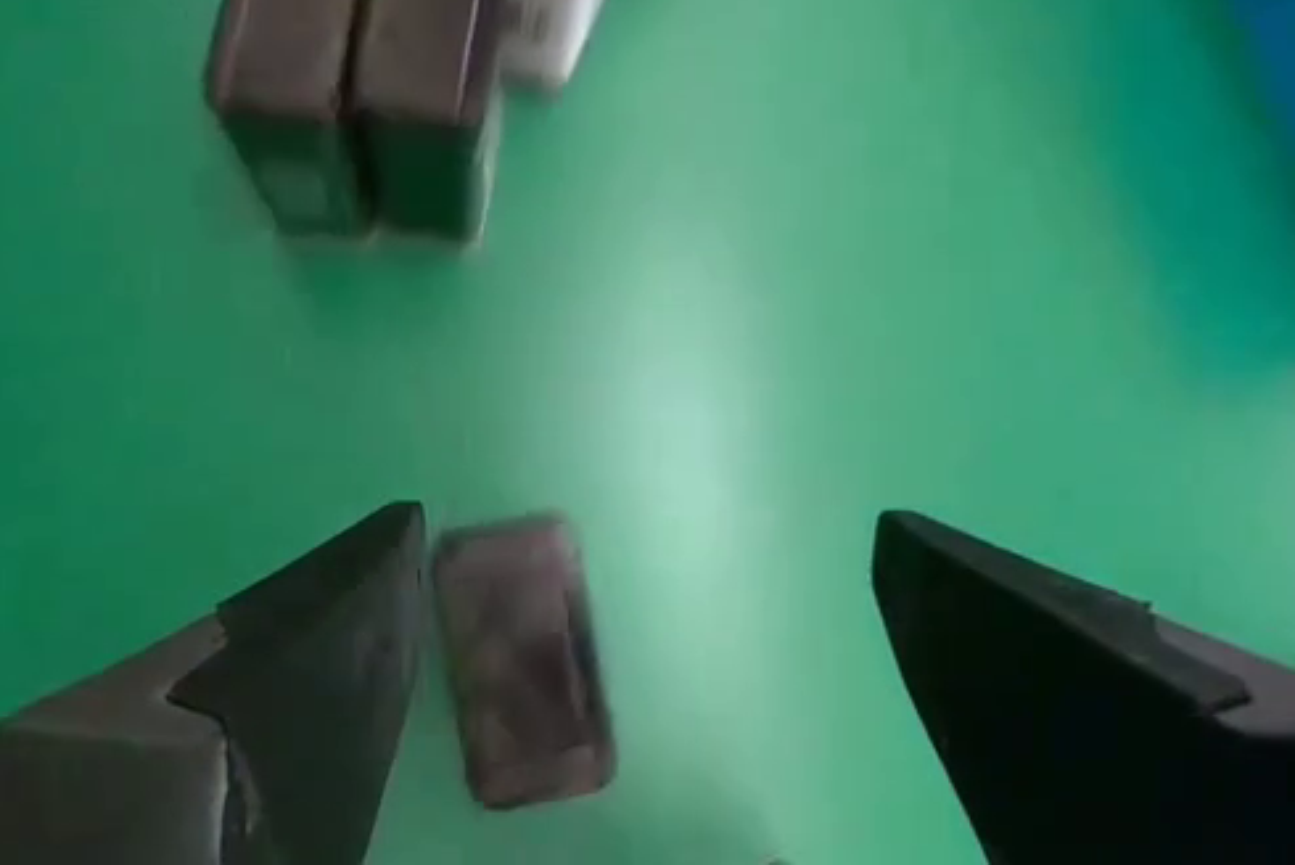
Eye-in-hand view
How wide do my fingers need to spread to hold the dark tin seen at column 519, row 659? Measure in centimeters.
3.0 cm or so.
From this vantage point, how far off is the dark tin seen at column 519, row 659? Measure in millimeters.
It's roughly 171 mm from the lens.
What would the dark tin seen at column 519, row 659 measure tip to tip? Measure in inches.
Approximately 2.1 in.
